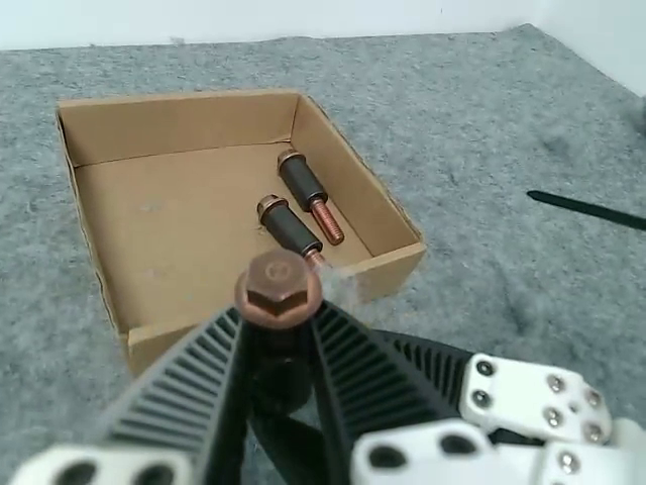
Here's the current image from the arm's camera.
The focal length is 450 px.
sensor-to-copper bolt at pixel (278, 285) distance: 10.4 cm.
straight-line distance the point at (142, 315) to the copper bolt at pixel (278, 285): 13.8 cm.
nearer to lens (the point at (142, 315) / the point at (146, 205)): The point at (142, 315).
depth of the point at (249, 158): 31.5 cm.
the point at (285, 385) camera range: 12.4 cm.
